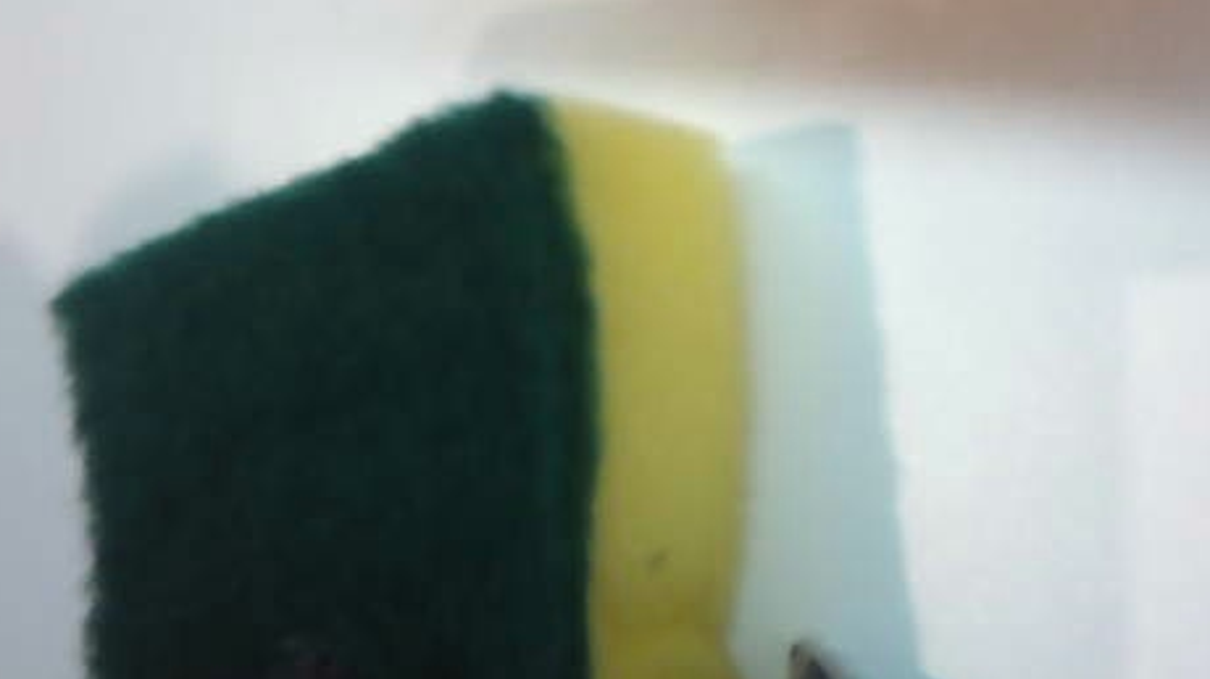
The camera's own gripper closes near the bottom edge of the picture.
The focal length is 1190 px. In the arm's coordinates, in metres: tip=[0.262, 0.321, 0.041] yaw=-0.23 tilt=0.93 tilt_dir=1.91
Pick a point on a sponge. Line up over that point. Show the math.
Sponge: at (414, 406)
Going straight down, the gripper lands at: (576, 664)
Offset right in the image ≈ -0.010 m
Offset up in the image ≈ 0.019 m
Image right, in the arm's axes = (cos(yaw), sin(yaw)) = (cos(-0.23), sin(-0.23)) = (0.974, -0.228)
Image up, in the arm's axes = (-sin(yaw), cos(yaw)) = (0.228, 0.974)
Move = offset right × image right + offset up × image up = -0.010 × (0.974, -0.228) + 0.019 × (0.228, 0.974) = (-0.005, 0.021) m
New position = tip + move = (0.262, 0.321) + (-0.005, 0.021) = (0.257, 0.342) m
Distance to move = √((-0.005)² + 0.021²) = 0.022 m
Already lined up (within 0.02 m)? 0.022 ≥ 0.02, so no
